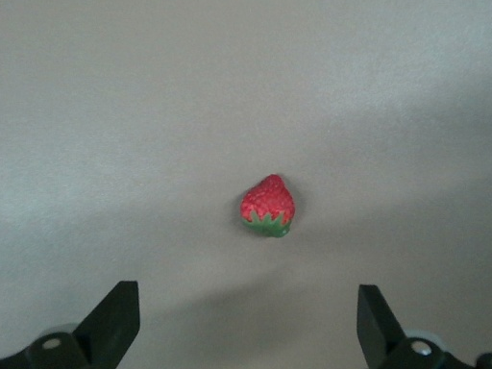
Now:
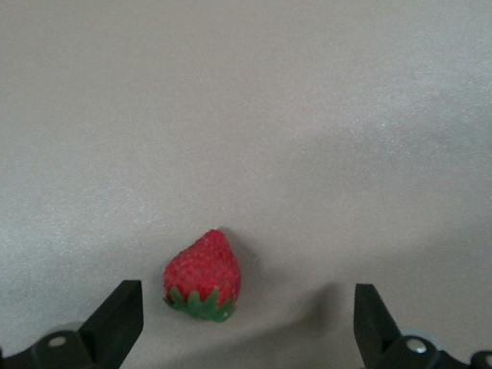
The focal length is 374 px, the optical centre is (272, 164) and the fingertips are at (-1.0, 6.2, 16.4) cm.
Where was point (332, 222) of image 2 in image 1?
[358, 173]
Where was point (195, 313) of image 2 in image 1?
[266, 229]
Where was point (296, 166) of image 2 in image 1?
[333, 132]
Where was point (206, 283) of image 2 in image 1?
[275, 209]
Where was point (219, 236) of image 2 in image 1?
[278, 179]
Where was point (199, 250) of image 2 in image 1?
[267, 187]
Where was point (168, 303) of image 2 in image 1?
[246, 221]
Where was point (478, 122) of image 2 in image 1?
[468, 107]
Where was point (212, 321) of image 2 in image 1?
[274, 237]
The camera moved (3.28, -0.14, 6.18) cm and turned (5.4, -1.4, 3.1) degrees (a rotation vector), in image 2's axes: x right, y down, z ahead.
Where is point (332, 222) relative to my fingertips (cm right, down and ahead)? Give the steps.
In image 1: (358, 173)
Lens distortion: small
With the camera's turn undone = (358, 173) rotated by (-5.4, 1.4, -3.1) degrees = (370, 204)
Parallax in x = 370 - 332 = 38 px
Pixels from centre = 370 - 272 = 98 px
Depth = (focal length * move right - pixels from centre * move ahead) / parallax = (374 * 3.28 - 98 * 6.18) / 38 = (1226.72 - 605.64) / 38 = 621.08 / 38 = 16.3 cm
Right of the camera = (x - centre x) * depth / focal length = (332 - 272) * 16.3 / 374 = 2.6 cm
Down from the camera = (y - centre y) * depth / focal length = (222 - 164) * 16.3 / 374 = 2.5 cm
Offset = (right, down, depth) - fingertips = (2.6, 2.5, 16.3) - (-1.0, 6.2, 16.4) = (3.6, -3.7, -0.1) cm
Between the fingers? no
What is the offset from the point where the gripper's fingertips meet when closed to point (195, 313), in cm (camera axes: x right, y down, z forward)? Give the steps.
In image 1: (266, 229)
Lens distortion: small
With the camera's turn undone = (266, 229) rotated by (-5.4, 1.4, -3.1) degrees = (280, 266)
Parallax in x = 280 - 195 = 85 px
Pixels from centre = 280 - 272 = 8 px
Depth = (focal length * move right - pixels from centre * move ahead) / parallax = (374 * 3.28 - 8 * 6.18) / 85 = (1226.72 - 49.44) / 85 = 1177.28 / 85 = 13.9 cm
Right of the camera = (x - centre x) * depth / focal length = (195 - 272) * 13.9 / 374 = -2.9 cm
Down from the camera = (y - centre y) * depth / focal length = (313 - 164) * 13.9 / 374 = 5.5 cm
Offset = (right, down, depth) - fingertips = (-2.9, 5.5, 13.9) - (-1.0, 6.2, 16.4) = (-1.9, -0.7, -2.5) cm
Between the fingers? yes
